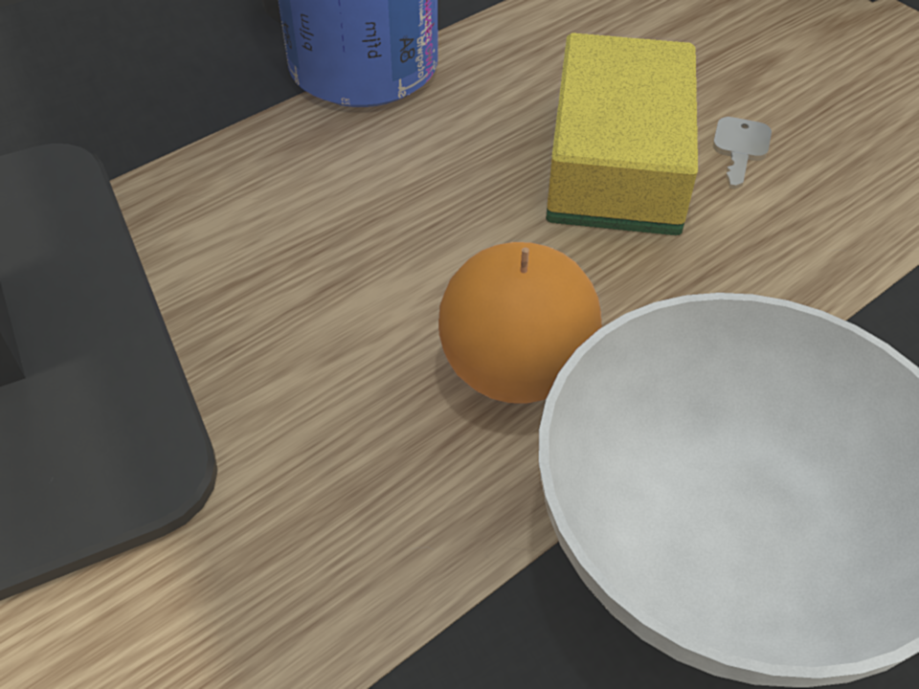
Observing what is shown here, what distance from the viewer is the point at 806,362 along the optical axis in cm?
35.3

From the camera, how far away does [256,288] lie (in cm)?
41.5

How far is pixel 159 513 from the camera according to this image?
336 millimetres

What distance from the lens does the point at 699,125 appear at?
485 mm

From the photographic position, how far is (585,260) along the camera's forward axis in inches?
16.77

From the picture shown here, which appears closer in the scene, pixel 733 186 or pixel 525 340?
pixel 525 340

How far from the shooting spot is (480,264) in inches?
13.87

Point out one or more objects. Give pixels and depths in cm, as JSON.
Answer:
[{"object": "sponge", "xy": [624, 135], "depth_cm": 42.0}, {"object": "bowl", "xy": [742, 486], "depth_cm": 35.0}]

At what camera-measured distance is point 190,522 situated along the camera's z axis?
345mm

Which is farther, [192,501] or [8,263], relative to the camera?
[8,263]

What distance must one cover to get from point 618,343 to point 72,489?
0.196 metres

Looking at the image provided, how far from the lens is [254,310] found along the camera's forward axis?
0.407 metres

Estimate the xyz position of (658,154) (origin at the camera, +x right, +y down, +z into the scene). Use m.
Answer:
(0.083, -0.079, 0.412)

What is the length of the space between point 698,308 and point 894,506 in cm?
9.3

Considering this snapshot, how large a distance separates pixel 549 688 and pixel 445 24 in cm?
36.7

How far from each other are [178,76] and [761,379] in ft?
1.088

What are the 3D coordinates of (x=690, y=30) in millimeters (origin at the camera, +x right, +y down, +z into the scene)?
(126, -171, 537)

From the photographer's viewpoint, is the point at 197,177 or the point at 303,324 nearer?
the point at 303,324
